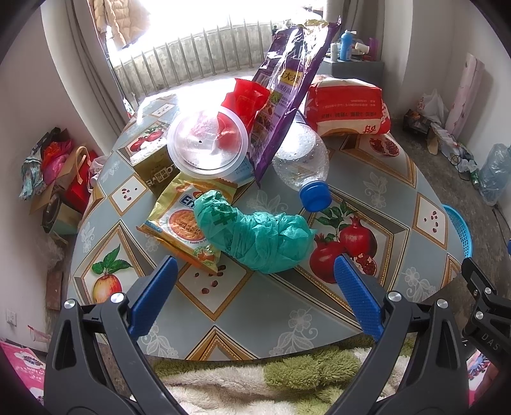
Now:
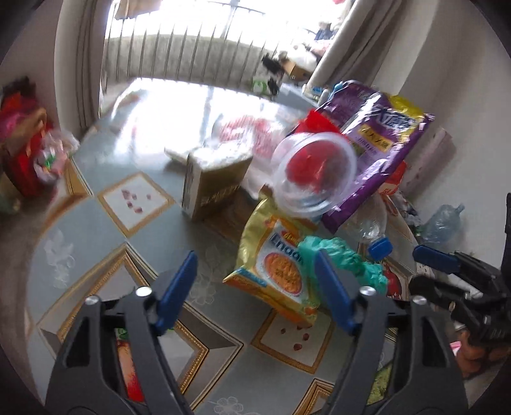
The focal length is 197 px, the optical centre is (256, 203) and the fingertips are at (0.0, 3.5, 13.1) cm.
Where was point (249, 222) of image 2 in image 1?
[164, 190]
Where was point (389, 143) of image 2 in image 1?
[300, 75]
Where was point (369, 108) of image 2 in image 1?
[289, 48]
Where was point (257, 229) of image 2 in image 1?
[170, 194]
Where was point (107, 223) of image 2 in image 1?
[112, 210]
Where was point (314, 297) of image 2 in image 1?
[212, 244]
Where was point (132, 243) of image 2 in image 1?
[123, 219]
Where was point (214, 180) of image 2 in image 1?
[146, 169]
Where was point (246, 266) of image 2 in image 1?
[151, 219]
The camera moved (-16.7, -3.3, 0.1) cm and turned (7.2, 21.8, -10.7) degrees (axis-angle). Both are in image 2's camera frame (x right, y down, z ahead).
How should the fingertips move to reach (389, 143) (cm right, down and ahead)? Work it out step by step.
In image 1: (300, 75)
Lens distortion: too large to triangulate
Depth ~ 19.5 cm
Right of the camera ~ 16.5 cm
Down from the camera ~ -7.4 cm
From the fingertips = (right, down, depth) - fingertips = (16.5, -7.4, 19.5) - (0.0, 3.5, 13.1) = (16.5, -10.9, 6.4) cm
Between the fingers? no
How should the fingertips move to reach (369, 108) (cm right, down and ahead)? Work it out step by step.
In image 1: (289, 48)
Lens distortion: too large to triangulate
Depth ~ 22.5 cm
Right of the camera ~ 16.3 cm
Down from the camera ~ -13.7 cm
From the fingertips = (right, down, depth) - fingertips = (16.3, -13.7, 22.5) - (0.0, 3.5, 13.1) = (16.3, -17.2, 9.4) cm
Between the fingers? no
